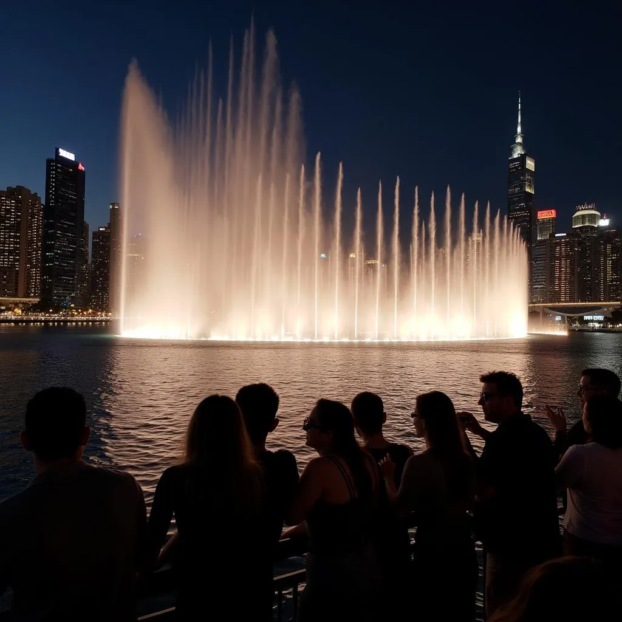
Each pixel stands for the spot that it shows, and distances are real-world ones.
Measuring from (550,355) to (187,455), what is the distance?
1719 inches

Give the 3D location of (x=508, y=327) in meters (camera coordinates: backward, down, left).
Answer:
(-70.94, 2.42, -29.78)

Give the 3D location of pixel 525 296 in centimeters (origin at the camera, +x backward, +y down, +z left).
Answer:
(-7100, -224, -3228)

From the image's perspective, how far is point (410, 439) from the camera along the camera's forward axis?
12.3 metres

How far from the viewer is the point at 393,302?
6494cm

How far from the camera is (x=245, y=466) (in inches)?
95.7

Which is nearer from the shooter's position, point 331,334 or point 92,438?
point 92,438

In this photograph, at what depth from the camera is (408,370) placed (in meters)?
26.1

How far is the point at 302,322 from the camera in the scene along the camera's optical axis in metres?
56.4

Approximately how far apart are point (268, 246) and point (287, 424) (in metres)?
37.9

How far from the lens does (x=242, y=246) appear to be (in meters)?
50.1

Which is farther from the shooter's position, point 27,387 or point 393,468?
point 27,387

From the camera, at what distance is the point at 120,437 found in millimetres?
12266

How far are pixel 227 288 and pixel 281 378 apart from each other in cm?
3183

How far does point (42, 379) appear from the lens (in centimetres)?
2253

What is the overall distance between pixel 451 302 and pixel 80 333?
57.6m

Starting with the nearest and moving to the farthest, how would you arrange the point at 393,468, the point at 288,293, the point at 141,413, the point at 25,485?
the point at 393,468 → the point at 25,485 → the point at 141,413 → the point at 288,293

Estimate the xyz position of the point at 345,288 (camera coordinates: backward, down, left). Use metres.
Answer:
(-59.78, -2.89, -4.36)

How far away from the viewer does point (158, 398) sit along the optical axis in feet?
57.7

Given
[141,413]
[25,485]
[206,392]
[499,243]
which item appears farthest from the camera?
[499,243]

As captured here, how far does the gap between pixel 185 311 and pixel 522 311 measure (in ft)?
168

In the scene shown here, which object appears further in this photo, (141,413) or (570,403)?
(570,403)

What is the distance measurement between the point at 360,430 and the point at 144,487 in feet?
21.3
